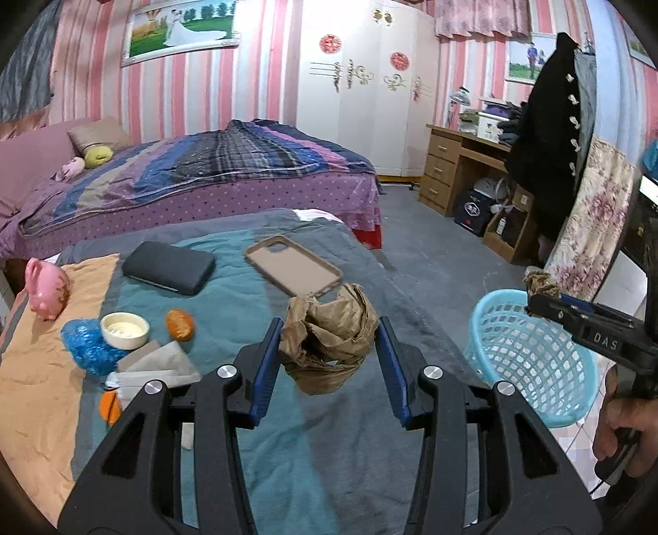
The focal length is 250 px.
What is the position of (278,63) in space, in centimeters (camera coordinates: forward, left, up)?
(206.4, 53.8, 210.4)

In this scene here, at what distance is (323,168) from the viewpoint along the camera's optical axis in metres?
0.93

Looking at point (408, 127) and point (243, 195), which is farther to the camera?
point (408, 127)

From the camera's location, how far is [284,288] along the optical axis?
12.32 inches

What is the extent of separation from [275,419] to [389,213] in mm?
1865

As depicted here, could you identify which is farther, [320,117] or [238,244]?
[320,117]

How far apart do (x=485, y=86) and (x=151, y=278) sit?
2786 millimetres

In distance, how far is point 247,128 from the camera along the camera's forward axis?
1968mm

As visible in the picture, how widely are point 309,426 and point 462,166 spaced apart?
210.3 cm

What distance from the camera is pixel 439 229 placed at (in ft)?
5.75

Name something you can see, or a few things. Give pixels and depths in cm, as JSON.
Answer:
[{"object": "blue-grey blanket", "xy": [329, 452], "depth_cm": 15.8}]

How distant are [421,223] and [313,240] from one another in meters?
1.59

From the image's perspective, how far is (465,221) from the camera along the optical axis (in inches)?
71.08

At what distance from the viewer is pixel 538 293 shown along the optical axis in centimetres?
16.7

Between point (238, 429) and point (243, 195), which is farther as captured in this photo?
point (243, 195)

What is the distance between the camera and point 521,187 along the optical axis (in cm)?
114.9

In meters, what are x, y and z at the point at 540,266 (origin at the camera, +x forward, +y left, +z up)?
(1.330, -1.495, -0.035)

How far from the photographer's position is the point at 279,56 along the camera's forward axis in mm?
2017
